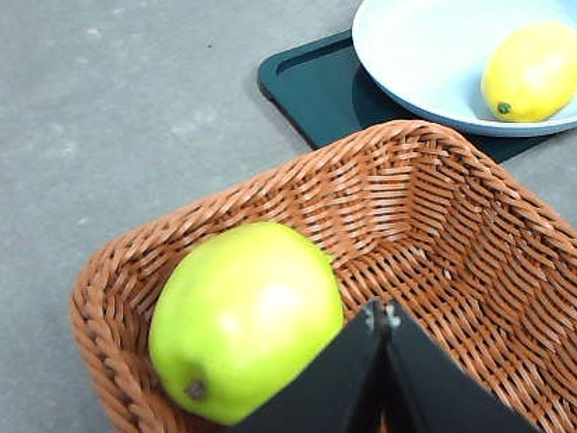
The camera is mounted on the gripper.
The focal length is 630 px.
### If the centre marker had to be moved to sit on the lemon, should the marker go right or left?
1) right
2) left
1

### In a per-half count of items, which half's total, right or left, does the basket at (485, 263) add to?
1) left
2) right
2

